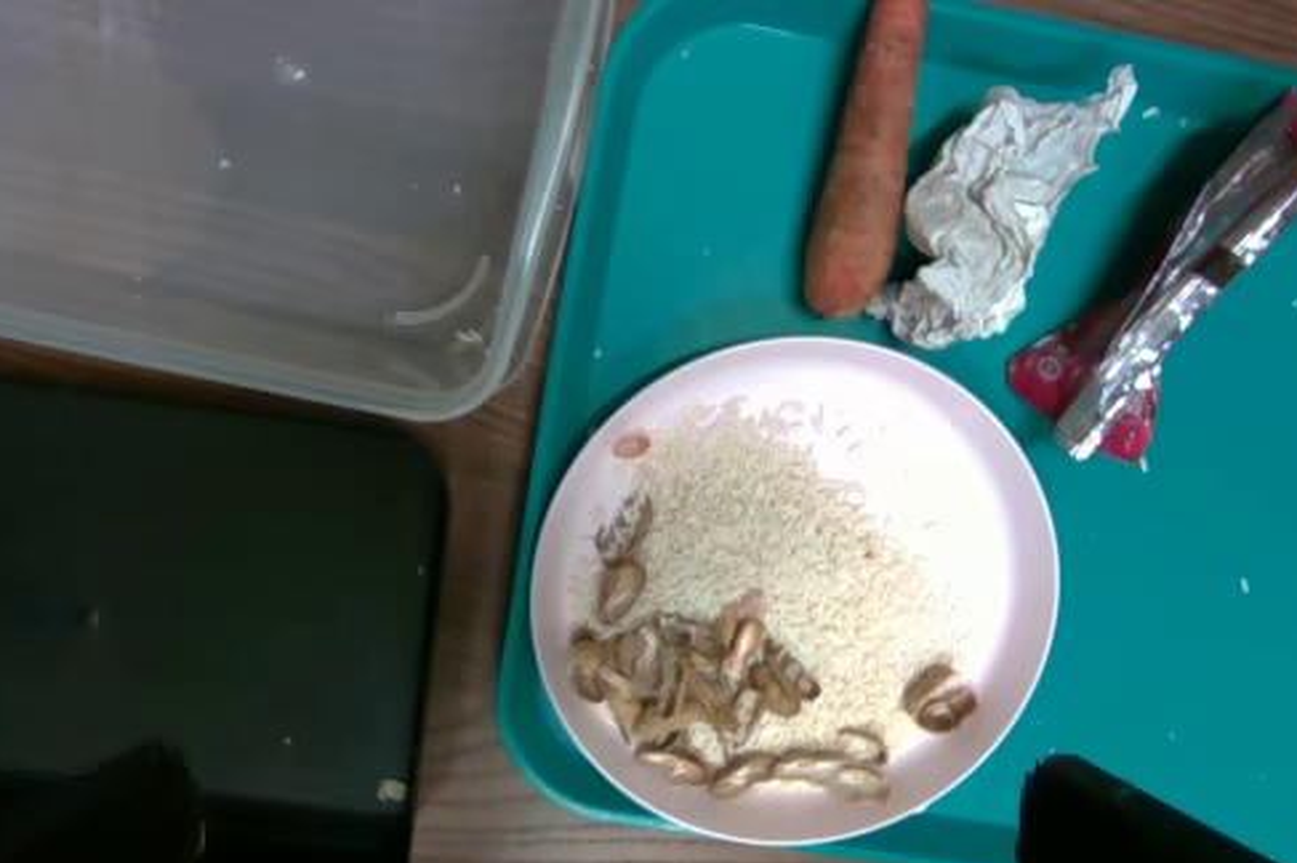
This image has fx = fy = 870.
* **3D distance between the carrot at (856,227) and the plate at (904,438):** 8 centimeters.
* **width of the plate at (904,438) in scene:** 19 centimeters.
